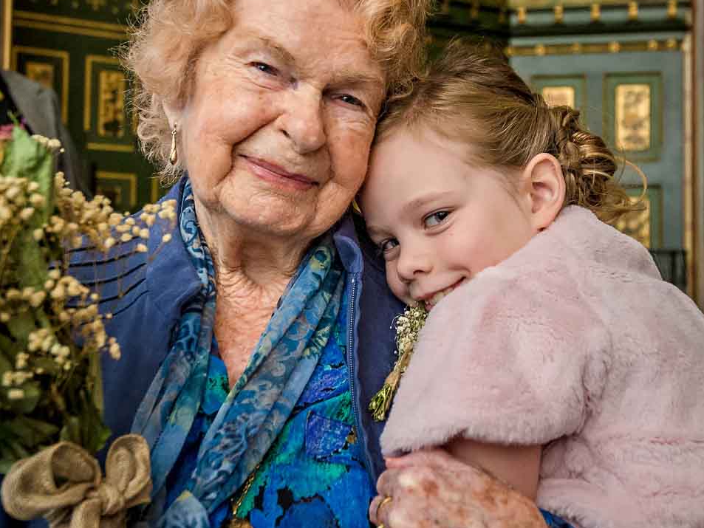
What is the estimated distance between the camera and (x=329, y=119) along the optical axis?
1.38 meters

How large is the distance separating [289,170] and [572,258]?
0.43 metres

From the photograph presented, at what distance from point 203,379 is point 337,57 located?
0.51 meters

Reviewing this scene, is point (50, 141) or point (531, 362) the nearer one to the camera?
point (50, 141)

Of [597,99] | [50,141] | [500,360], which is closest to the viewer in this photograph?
[50,141]

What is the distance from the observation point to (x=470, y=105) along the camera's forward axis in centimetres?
141

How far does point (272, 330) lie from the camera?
1337 mm

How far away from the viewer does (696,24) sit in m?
6.56

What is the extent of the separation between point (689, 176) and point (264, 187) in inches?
232

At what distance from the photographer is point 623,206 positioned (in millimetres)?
1569

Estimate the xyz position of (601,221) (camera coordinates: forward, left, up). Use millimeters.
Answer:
(1439, -401, 68)

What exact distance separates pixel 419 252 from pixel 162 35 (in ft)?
1.72

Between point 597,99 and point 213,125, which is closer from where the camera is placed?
point 213,125

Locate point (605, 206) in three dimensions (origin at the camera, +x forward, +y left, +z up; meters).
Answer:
(1.56, -0.44, 0.10)

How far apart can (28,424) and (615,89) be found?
6477 mm

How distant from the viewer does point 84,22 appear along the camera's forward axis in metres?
6.43

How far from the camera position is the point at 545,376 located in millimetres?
1112

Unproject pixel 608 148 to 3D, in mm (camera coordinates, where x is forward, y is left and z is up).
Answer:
(1623, -466, 211)

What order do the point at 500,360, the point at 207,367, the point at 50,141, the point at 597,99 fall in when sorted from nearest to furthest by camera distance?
the point at 50,141 < the point at 500,360 < the point at 207,367 < the point at 597,99

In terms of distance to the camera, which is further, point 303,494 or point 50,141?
point 303,494

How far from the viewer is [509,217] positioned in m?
1.41

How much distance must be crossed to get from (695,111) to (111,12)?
4.37m

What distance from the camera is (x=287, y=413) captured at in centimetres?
129
